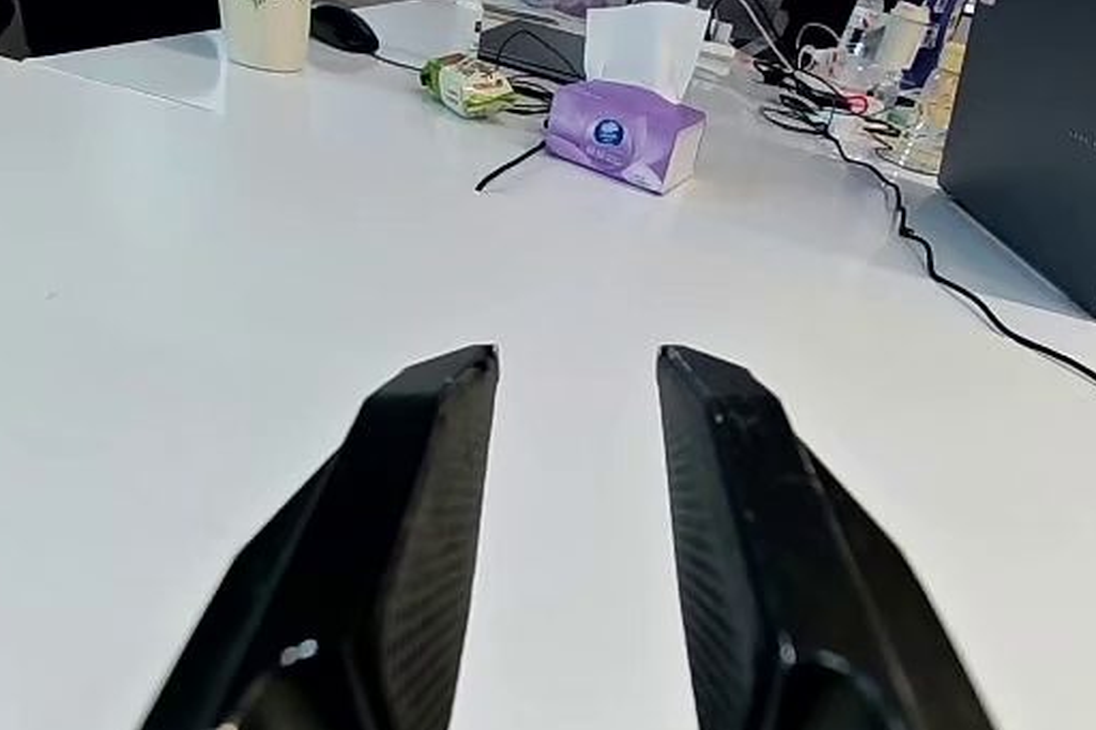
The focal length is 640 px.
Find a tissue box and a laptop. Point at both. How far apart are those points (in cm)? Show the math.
Tissue box: pixel (619, 129), depth ≈ 56.1 cm
Laptop: pixel (1079, 155), depth ≈ 54.5 cm
Offset in the image plane ≈ 38.7 cm
Depth offset = 56.1 - 54.5 = 1.6 cm
Distance = sqrt(offset in the image plane^2 + depth offset^2) = sqrt(38.7^2 + 1.6^2) = 38.7 cm
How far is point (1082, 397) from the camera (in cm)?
43.2
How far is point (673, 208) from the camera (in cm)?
57.3
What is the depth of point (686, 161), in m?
0.61
